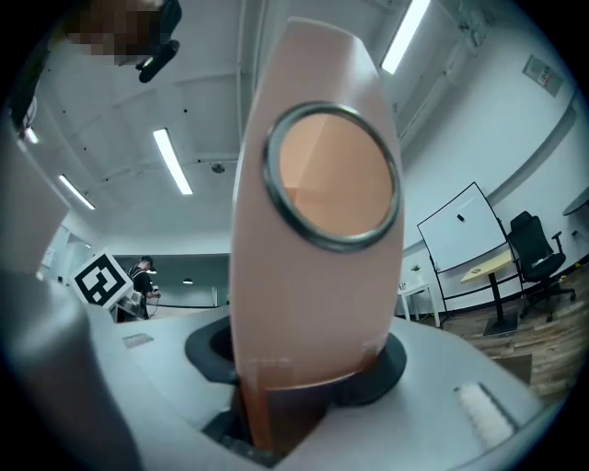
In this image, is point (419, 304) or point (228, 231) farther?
point (228, 231)

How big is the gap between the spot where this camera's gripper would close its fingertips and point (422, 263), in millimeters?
2958

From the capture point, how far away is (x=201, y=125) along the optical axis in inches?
65.97

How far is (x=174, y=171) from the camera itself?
1559mm

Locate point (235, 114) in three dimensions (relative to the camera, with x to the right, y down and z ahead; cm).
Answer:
(-96.2, -186.5, 166.1)

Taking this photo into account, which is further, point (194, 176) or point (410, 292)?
point (194, 176)

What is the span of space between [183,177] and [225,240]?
5.345 ft

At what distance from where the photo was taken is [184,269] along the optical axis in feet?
15.44

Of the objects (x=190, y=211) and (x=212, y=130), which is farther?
(x=190, y=211)

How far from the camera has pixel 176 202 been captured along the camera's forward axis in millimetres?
3002

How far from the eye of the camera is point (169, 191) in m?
2.68

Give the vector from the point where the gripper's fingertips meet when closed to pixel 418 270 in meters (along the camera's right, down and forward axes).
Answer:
(1.975, 0.546, 1.688)

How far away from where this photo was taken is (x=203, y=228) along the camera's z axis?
2968 millimetres

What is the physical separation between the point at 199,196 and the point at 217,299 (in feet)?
14.19

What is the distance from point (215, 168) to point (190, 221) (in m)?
2.01

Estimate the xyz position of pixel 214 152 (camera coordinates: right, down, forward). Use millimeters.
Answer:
(-1548, -1547, 2177)

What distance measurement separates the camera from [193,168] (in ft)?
7.69

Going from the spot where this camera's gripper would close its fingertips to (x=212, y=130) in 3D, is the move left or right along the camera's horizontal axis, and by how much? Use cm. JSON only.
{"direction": "left", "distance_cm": 142.1}

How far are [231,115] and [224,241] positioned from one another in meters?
2.48

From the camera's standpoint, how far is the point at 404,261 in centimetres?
235.4

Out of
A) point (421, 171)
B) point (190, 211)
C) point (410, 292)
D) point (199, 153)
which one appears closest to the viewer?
point (410, 292)

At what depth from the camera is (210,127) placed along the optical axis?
175.0 centimetres

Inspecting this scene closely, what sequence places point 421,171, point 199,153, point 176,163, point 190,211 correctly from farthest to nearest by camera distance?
1. point 190,211
2. point 199,153
3. point 421,171
4. point 176,163

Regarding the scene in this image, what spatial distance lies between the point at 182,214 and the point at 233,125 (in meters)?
2.56

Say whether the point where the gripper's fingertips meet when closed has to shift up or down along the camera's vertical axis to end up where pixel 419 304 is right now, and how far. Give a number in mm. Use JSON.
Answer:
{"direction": "down", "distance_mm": 1290}

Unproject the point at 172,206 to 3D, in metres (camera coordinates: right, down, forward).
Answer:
(-3.325, -0.739, 2.950)

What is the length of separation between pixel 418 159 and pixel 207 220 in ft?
15.30
